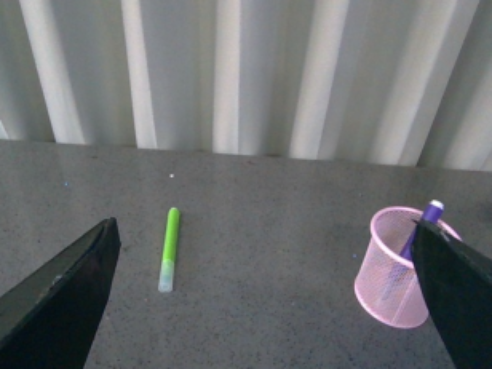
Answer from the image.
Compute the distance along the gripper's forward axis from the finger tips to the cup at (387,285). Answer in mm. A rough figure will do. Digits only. 173
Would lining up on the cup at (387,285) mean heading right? Yes
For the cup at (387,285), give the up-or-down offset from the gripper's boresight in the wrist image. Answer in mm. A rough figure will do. down by 225
